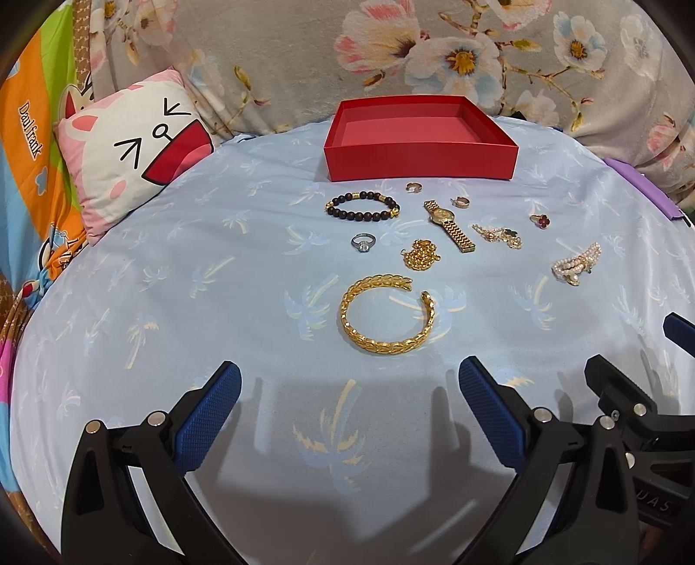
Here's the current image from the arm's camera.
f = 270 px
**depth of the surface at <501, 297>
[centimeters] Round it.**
16

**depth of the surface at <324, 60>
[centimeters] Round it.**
41

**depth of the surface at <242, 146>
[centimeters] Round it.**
46

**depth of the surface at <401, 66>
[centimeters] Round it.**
42

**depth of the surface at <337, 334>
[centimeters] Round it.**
16

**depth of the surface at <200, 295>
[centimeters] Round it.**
20

